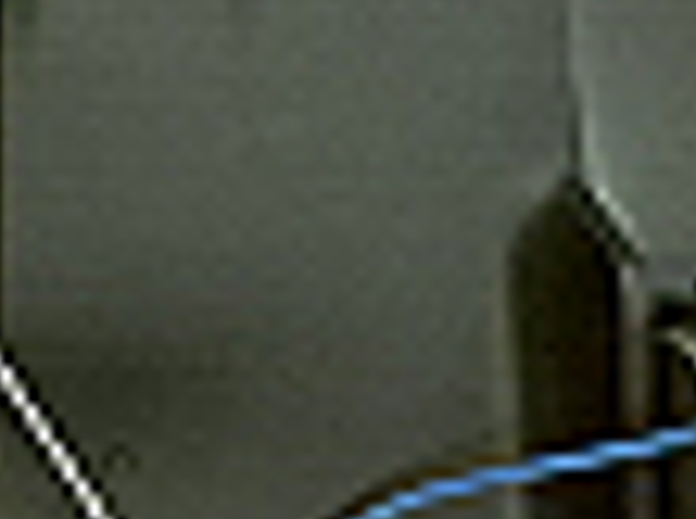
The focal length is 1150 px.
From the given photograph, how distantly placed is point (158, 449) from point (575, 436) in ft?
0.492

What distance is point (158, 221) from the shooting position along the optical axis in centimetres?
41.5

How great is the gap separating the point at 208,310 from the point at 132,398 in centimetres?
4.0

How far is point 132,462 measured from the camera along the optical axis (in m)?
0.399

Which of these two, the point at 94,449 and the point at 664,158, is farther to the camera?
the point at 664,158

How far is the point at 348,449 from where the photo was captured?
0.410 m

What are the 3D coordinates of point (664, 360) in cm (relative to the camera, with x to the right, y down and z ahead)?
(10.7, 3.4, 38.4)

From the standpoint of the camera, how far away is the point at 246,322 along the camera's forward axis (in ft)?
1.358

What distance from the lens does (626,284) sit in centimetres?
39.5

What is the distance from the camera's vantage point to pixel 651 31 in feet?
1.647

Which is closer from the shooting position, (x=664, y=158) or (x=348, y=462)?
(x=348, y=462)

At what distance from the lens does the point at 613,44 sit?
0.494 meters

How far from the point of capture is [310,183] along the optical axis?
42.7 cm

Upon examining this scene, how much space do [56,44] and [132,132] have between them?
4.2 cm

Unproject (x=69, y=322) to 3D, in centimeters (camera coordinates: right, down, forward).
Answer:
(-9.6, 2.2, 40.5)

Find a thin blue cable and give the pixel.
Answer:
(613,462)

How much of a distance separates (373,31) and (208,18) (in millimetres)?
63
